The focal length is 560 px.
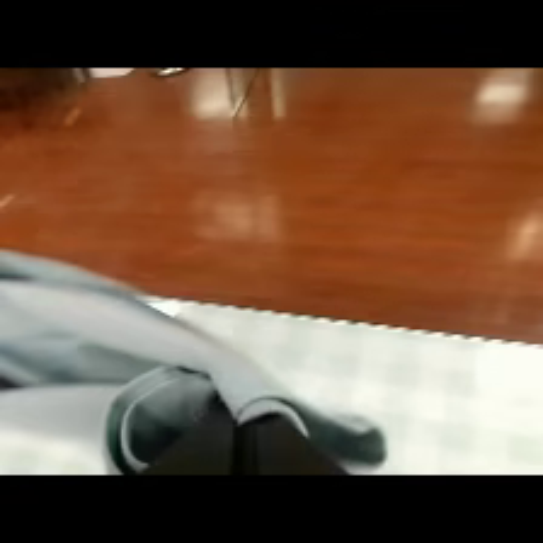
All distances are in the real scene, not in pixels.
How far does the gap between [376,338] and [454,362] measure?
0.349 ft

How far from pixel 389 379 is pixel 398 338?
0.07 metres

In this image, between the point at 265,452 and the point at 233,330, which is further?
the point at 233,330

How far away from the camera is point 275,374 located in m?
0.78

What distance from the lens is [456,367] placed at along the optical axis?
2.434 feet

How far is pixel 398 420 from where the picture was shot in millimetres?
709

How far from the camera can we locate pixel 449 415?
701 millimetres

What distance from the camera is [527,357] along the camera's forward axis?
0.74 m

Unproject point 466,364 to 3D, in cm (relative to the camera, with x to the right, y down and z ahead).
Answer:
(30.8, 8.4, 74.2)

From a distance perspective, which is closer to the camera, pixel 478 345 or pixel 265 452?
pixel 265 452

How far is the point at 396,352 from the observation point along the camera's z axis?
76.9cm

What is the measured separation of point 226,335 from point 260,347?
5.7 centimetres

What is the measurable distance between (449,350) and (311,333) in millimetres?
189

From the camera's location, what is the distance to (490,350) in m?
0.75

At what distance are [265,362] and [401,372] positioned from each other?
0.18 meters

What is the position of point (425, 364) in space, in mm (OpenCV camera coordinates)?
(256, 85, 750)

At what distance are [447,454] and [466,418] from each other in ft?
0.18

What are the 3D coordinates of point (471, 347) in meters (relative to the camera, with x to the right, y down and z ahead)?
(0.320, 0.063, 0.756)

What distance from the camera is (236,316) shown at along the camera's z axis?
848mm

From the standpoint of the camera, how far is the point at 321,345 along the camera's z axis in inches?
31.15

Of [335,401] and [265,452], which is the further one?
[335,401]
